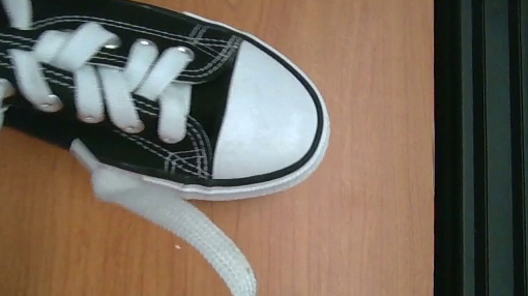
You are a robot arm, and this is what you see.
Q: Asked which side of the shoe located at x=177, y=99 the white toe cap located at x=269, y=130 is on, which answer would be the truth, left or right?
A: Right.
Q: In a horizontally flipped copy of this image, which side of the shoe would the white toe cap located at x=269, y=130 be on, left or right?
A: Left.
